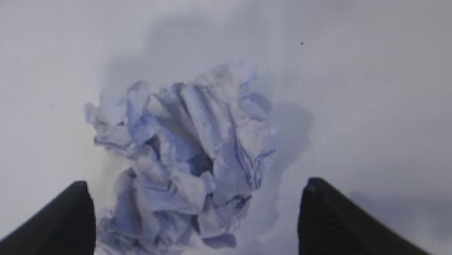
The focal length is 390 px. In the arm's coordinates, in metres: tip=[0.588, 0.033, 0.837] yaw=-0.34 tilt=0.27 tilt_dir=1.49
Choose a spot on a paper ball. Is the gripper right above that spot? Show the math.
Paper ball: pixel (184, 167)
Where the gripper would land: (193, 190)
Gap right in the image ≈ -0.002 m
Gap up in the image ≈ 0.007 m
Image right, in the arm's axes = (cos(yaw), sin(yaw)) = (cos(-0.34), sin(-0.34)) = (0.943, -0.333)
Image up, in the arm's axes = (-sin(yaw), cos(yaw)) = (0.333, 0.943)
Move = gap right · image right + gap up · image up = -0.002 · (0.943, -0.333) + 0.007 · (0.333, 0.943) = (0.000, 0.007) m
Target = tip + move = (0.588, 0.033) + (0.000, 0.007) = (0.588, 0.040) m
Distance to move = √(0.000² + 0.007²) = 0.007 m
Lined up (within 0.02 m)? 0.007 < 0.02, so yes
